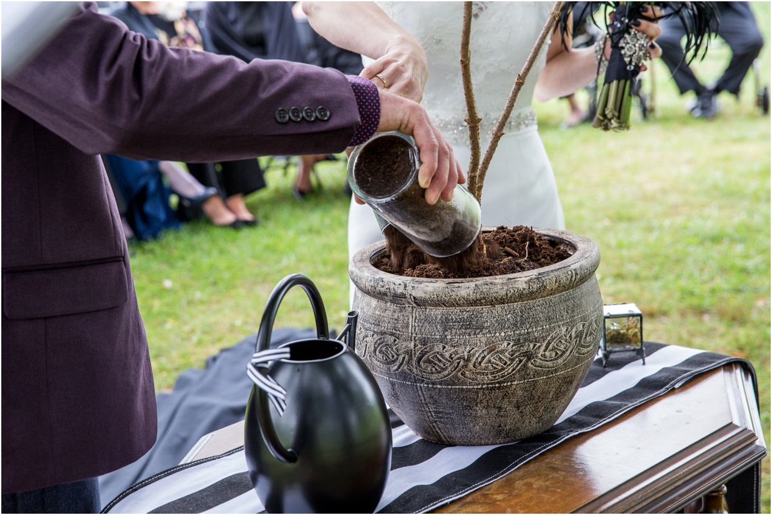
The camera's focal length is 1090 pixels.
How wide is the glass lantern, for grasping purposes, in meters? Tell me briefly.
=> Roughly 0.07 meters.
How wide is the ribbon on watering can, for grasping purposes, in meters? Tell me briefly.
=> Roughly 0.05 meters.
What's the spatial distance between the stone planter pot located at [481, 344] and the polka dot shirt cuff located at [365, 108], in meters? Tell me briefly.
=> It comes to 0.37 meters.
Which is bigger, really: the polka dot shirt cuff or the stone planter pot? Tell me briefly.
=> It'd be the stone planter pot.
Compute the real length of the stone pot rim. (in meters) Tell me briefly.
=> Probably 0.34 meters.
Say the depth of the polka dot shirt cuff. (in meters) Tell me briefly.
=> The camera is 1.42 meters from the polka dot shirt cuff.
